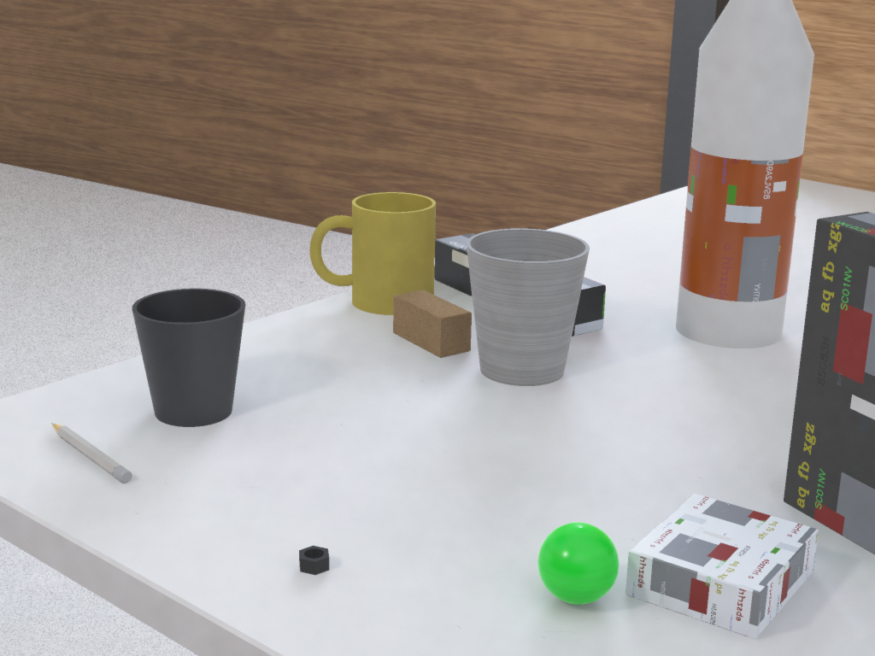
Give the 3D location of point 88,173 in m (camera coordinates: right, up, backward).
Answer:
(-1.356, 0.599, -5.243)

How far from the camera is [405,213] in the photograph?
1.125 meters

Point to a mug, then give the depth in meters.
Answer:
[384,248], 1.134 meters

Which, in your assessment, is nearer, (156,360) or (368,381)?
(156,360)

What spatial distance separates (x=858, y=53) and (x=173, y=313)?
98.3cm

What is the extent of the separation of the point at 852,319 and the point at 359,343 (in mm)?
439

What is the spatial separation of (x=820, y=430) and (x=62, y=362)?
287.8 centimetres

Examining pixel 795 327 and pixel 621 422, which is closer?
pixel 621 422

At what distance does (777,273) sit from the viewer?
108.2 centimetres

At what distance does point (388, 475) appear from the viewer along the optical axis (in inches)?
33.84

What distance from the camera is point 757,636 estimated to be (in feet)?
2.262

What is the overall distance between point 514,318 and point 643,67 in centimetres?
301.0

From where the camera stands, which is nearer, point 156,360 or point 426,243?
point 156,360

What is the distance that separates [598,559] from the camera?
69.6 cm

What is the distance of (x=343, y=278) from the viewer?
1.168 metres

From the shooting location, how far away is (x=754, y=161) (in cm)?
104.3

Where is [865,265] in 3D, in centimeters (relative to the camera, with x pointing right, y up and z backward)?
(23.7, 3.5, -74.8)

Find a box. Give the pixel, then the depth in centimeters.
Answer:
(722, 565), 70.5 centimeters

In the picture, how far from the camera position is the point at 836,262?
76.7 centimetres
